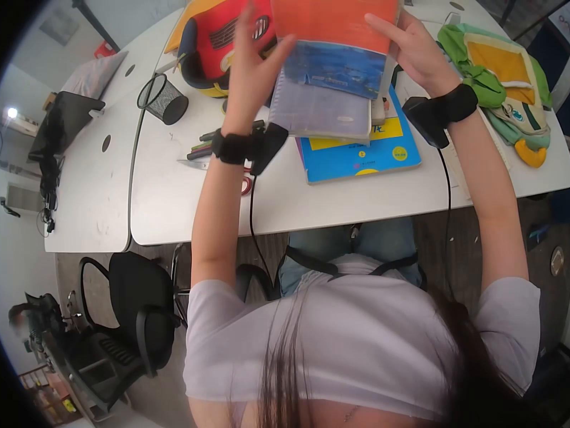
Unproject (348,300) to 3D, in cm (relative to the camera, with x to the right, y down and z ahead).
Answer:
(6.9, 9.8, 22.4)

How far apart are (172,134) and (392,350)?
0.531 meters

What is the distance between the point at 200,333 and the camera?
0.698 feet

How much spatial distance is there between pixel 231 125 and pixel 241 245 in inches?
35.44

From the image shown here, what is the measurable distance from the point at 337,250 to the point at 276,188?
27.0 cm

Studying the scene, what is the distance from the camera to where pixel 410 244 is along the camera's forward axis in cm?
47.2

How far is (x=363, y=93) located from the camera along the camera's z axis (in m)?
0.258

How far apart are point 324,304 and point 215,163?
20.3cm

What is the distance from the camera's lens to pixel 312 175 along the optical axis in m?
0.324

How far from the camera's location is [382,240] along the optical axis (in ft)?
1.615

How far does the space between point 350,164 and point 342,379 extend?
0.911ft

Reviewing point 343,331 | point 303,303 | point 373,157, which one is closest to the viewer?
point 343,331

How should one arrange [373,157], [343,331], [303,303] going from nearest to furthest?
[343,331], [303,303], [373,157]

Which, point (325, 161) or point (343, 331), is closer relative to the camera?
point (343, 331)

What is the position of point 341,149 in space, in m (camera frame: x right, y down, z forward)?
(0.084, -0.098, 0.318)

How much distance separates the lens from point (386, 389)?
4.30 inches

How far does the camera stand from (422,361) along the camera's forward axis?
0.400ft

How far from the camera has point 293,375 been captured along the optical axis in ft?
0.473

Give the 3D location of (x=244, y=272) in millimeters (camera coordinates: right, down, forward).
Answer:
(-96, 135, 492)

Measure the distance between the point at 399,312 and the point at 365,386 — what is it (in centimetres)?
9.2

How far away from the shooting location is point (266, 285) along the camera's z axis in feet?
1.902

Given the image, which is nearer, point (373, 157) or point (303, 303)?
point (303, 303)
